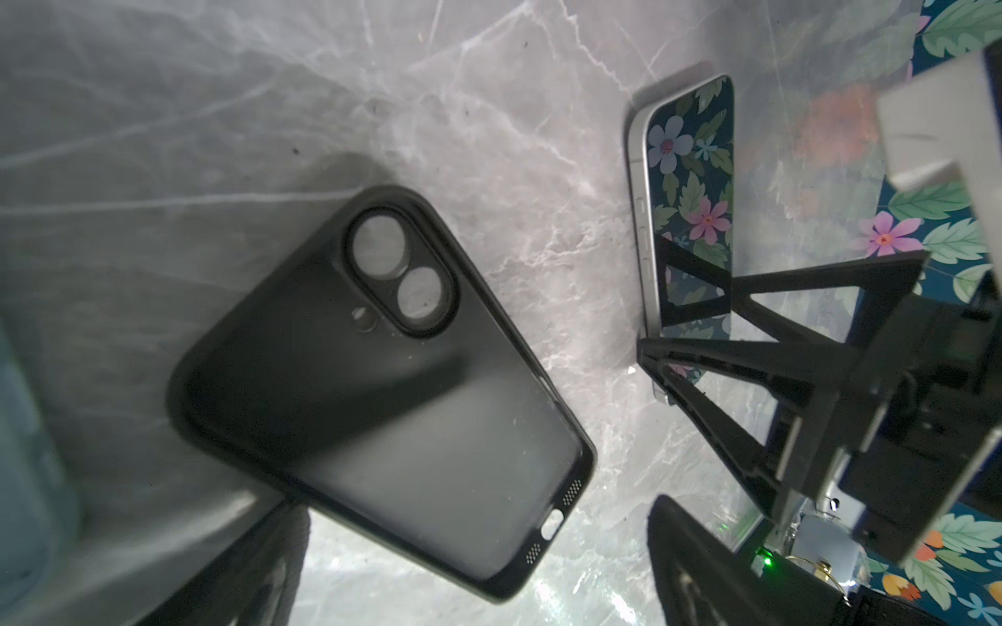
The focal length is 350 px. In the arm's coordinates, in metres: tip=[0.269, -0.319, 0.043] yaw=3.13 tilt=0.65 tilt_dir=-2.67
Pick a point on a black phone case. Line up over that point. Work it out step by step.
Black phone case: pixel (379, 389)
Where the gripper would land: (425, 460)
Gap right in the image ≈ -0.014 m
Gap up in the image ≈ 0.028 m
Image right, in the arm's axes = (cos(yaw), sin(yaw)) = (cos(3.13), sin(3.13)) = (-1.000, 0.012)
Image up, in the arm's axes = (-sin(yaw), cos(yaw)) = (-0.012, -1.000)
Move = gap right * image right + gap up * image up = -0.014 * (-1.000, 0.012) + 0.028 * (-0.012, -1.000) = (0.014, -0.028) m
Goal = tip + move = (0.269, -0.319) + (0.014, -0.028) = (0.283, -0.347) m
Length of the move = sqrt(0.014^2 + (-0.028)^2) = 0.031 m
Lined up to begin with (within 0.02 m)? 0.031 >= 0.02, so no
